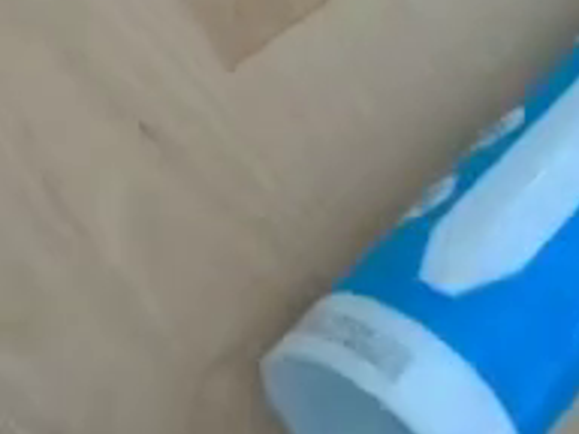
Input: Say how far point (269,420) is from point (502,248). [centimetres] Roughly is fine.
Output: I'd say 6 cm.
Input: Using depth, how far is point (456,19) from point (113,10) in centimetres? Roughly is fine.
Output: Roughly 9 cm.
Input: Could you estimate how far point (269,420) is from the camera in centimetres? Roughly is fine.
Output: Looks like 20 cm.
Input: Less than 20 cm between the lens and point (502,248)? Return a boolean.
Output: true
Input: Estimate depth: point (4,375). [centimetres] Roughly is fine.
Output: About 18 cm.
